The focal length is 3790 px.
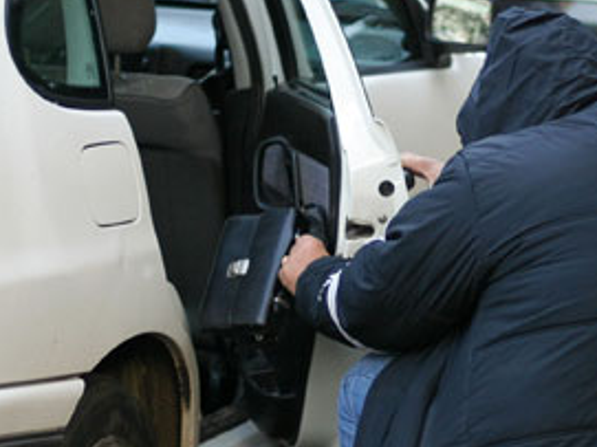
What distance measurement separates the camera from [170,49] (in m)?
9.68

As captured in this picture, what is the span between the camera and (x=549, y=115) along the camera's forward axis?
265 inches

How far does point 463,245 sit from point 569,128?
304mm

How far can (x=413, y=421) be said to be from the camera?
6.71 meters

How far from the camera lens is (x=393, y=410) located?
22.3 feet

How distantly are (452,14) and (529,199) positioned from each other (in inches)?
139

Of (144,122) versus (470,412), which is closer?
(470,412)

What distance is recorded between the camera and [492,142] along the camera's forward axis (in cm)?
660

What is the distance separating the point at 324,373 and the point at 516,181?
5.46ft

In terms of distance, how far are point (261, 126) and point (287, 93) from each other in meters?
0.10

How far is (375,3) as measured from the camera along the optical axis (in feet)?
33.0

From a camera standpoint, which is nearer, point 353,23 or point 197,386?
point 197,386

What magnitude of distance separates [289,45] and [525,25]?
1980 mm

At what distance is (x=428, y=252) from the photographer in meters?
6.52

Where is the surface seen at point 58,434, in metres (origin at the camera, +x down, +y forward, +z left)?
(0.36, 6.44, 0.41)

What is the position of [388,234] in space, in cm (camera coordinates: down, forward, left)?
(2, 665, -16)

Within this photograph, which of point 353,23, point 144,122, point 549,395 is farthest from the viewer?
point 353,23

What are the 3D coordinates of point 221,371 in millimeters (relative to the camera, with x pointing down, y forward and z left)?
(319, 8193, 166)

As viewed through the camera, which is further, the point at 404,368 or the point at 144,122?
the point at 144,122

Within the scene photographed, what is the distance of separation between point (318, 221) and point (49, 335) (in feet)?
5.40

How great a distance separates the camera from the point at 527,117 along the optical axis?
6.75m

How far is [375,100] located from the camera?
9435mm

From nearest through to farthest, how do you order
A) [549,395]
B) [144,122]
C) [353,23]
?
[549,395], [144,122], [353,23]
